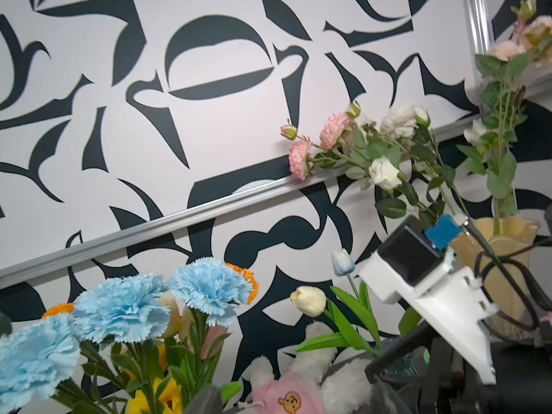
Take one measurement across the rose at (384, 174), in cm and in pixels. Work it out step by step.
True size ≈ 5.8 cm
Edges: (372, 162), (397, 187)
Size in pixels = sqrt((397 - 372)^2 + (187 - 162)^2) = 35 px
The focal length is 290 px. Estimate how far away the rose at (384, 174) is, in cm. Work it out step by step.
Distance = focal length * true size / size in pixels = 290 * 5.8 / 35 = 48.1 cm
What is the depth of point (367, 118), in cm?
60.2
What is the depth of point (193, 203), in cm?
59.9
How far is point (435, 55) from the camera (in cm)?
68.2
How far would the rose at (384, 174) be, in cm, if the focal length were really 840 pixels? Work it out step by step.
Distance = focal length * true size / size in pixels = 840 * 5.8 / 35 = 139.2 cm
